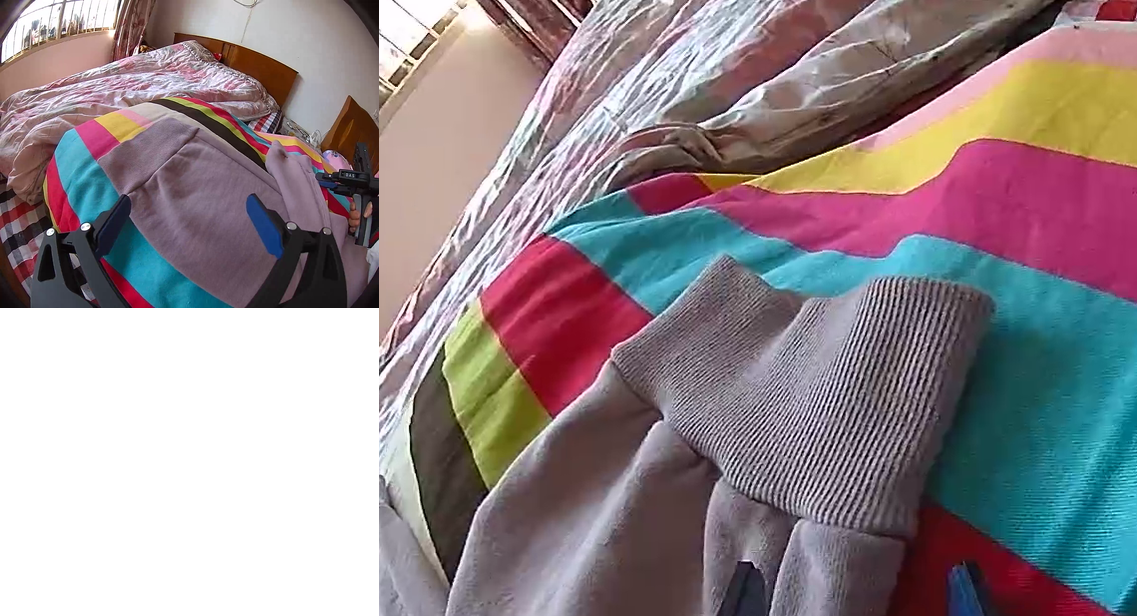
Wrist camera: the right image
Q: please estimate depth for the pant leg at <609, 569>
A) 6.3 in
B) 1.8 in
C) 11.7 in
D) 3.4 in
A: A
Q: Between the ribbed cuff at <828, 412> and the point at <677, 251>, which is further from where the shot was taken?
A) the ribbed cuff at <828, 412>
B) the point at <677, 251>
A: B
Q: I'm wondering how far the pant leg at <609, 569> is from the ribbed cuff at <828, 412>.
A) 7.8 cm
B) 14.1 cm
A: A
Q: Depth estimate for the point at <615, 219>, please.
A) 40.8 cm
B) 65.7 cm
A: A
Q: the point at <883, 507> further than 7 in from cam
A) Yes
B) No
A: B
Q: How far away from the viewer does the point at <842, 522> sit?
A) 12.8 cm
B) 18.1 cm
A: A
